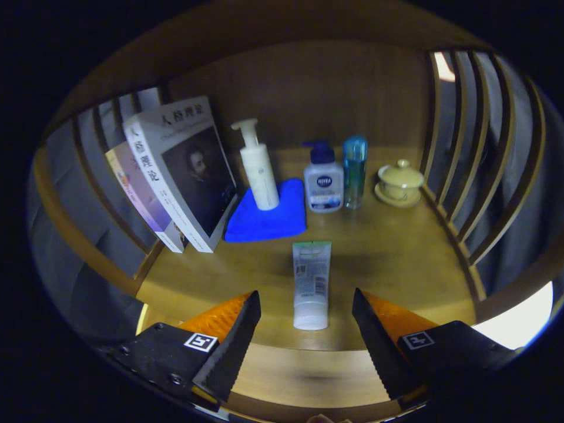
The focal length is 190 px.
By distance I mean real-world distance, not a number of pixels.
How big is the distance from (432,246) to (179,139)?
405 millimetres

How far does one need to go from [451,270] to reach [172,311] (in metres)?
0.41

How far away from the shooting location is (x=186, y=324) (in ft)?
0.28

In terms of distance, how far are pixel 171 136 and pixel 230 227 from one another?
18.8 centimetres

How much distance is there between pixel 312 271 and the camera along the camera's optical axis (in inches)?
8.17

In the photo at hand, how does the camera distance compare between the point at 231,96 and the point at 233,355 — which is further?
the point at 231,96

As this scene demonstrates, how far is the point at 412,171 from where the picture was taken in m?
0.27

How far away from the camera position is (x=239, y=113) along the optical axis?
0.32 meters

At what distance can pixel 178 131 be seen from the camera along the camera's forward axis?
216 millimetres

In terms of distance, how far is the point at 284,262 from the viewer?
10.35 inches

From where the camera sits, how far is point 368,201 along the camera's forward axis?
0.33 metres

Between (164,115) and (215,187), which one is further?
(215,187)

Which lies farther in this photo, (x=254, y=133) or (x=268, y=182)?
(x=268, y=182)

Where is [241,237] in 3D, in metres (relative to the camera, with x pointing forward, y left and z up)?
(0.305, 0.067, -0.047)

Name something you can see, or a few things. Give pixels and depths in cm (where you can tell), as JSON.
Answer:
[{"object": "clear blue bottle", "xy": [355, 170]}, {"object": "white squeeze tube", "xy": [311, 283], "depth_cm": 19.0}, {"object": "lidded yellow cup", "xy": [399, 183], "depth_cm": 26.5}, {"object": "blue-capped pump bottle", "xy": [323, 179], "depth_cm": 27.8}, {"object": "white pump bottle", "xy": [258, 167], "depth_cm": 29.2}, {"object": "folded blue cloth", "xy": [272, 214], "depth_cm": 32.1}]

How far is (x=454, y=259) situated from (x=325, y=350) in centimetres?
23.0

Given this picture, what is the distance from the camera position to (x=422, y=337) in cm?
4.9

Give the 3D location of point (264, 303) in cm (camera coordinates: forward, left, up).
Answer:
(21.6, 2.5, -13.1)
